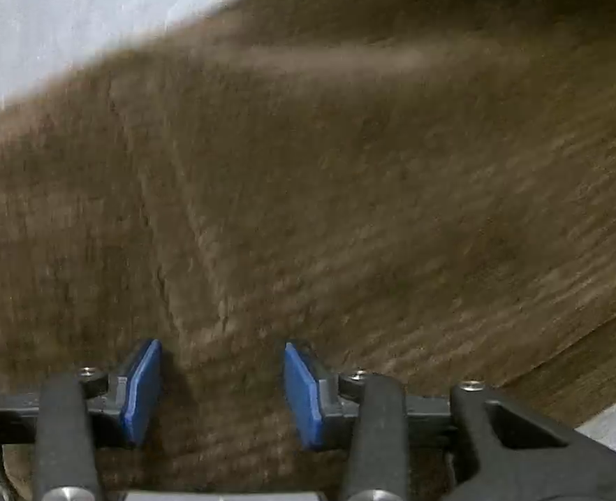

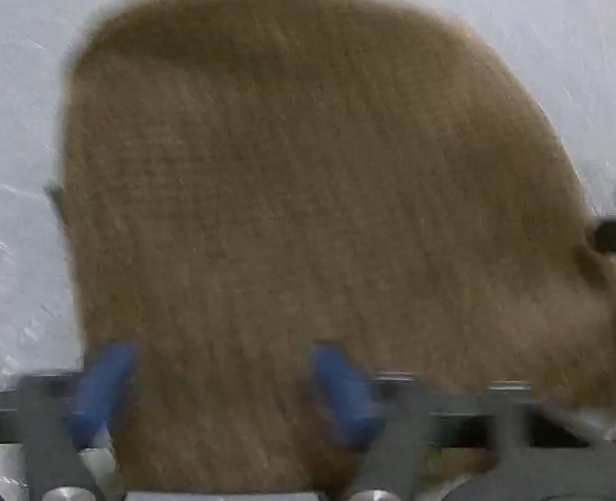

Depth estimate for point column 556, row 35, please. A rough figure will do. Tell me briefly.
19 in from the camera.
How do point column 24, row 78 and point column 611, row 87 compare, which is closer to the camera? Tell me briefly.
Going with point column 24, row 78.
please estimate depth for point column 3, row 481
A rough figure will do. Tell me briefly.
7 in or so.
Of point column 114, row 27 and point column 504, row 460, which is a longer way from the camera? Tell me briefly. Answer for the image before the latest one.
Point column 114, row 27 lies farther out.
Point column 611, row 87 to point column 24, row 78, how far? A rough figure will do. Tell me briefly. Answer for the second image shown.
approx 21 in
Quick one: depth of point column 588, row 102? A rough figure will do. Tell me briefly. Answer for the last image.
I'd say 17 in.
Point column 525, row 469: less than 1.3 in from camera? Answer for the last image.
no
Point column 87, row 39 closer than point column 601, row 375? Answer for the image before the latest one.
no
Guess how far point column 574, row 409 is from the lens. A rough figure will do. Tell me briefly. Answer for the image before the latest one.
Point column 574, row 409 sits about 6 in away.
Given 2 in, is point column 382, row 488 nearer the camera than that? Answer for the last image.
no
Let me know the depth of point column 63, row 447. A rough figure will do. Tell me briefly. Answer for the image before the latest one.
Approximately 3 in.
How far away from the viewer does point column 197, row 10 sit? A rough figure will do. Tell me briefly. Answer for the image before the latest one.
It's about 10 in away.
